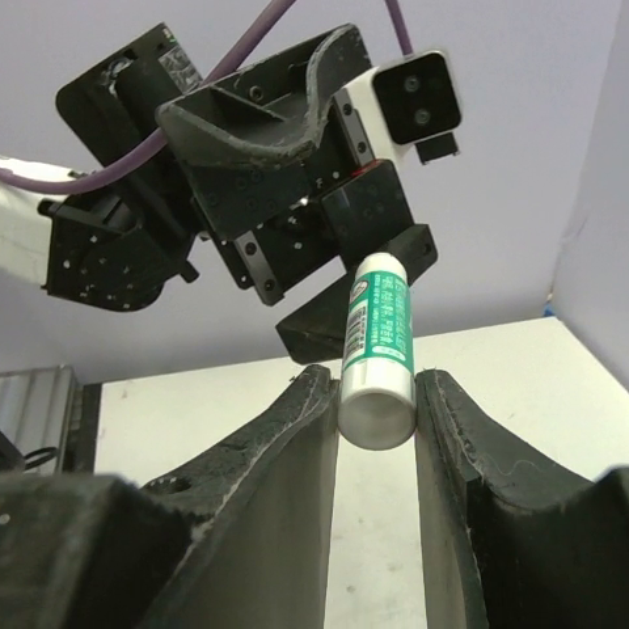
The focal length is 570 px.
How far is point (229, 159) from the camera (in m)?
0.191
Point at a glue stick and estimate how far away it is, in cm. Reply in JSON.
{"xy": [378, 363], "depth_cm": 13.7}
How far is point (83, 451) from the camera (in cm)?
65.8
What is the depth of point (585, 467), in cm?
69.0
